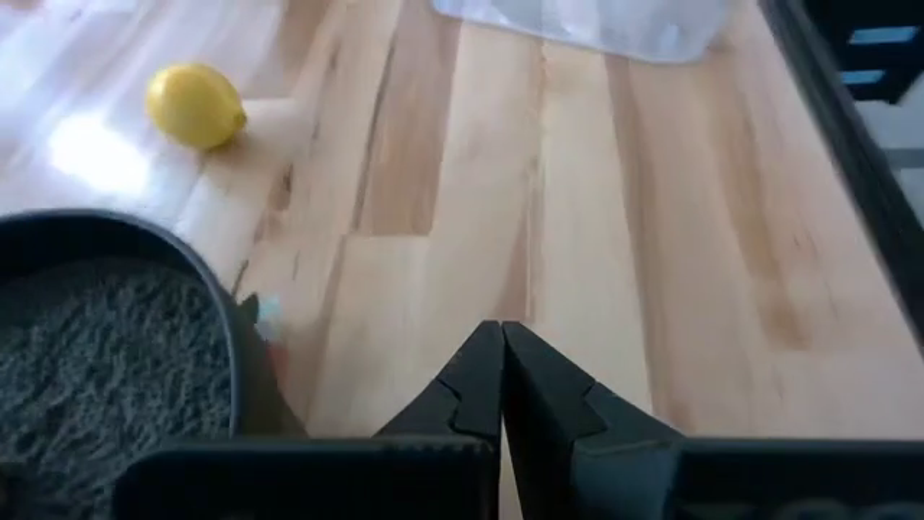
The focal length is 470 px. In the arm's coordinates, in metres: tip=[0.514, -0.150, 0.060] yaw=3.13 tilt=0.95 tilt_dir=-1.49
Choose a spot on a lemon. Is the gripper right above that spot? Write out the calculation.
Lemon: at (194, 98)
Where the gripper would land: (518, 425)
Error right in the image ≈ -0.155 m
Error up in the image ≈ 0.158 m
Image right, in the arm's axes = (cos(yaw), sin(yaw)) = (cos(3.13), sin(3.13)) = (-1.000, 0.012)
Image up, in the arm's axes = (-sin(yaw), cos(yaw)) = (-0.012, -1.000)
Move = error right · image right + error up · image up = -0.155 · (-1.000, 0.012) + 0.158 · (-0.012, -1.000) = (0.153, -0.160) m
Target = tip + move = (0.514, -0.150) + (0.153, -0.160) = (0.667, -0.310) m
Distance to move = √(0.153² + (-0.160)²) = 0.221 m
Lined up (within 0.02 m)? 0.221 ≥ 0.02, so no
